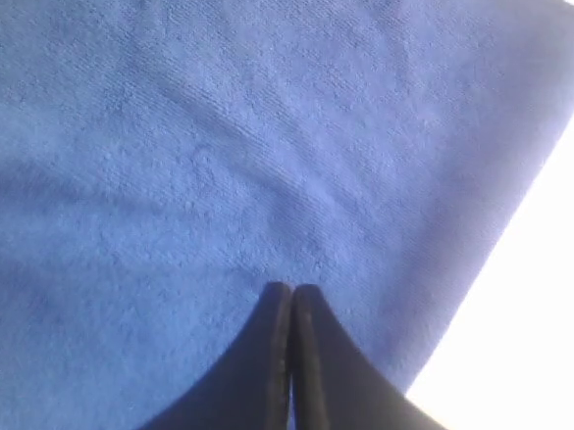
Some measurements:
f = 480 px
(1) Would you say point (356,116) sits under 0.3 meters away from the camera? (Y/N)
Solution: Y
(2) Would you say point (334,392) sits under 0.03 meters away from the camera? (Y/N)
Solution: N
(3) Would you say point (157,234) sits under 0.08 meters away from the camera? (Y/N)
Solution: N
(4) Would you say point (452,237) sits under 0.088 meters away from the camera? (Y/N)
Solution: N
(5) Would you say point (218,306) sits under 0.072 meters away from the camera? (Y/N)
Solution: N
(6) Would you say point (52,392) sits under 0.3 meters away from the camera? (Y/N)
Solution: Y
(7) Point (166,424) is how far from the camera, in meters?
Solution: approx. 0.064 meters
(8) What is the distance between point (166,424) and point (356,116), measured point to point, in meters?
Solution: approx. 0.123 meters
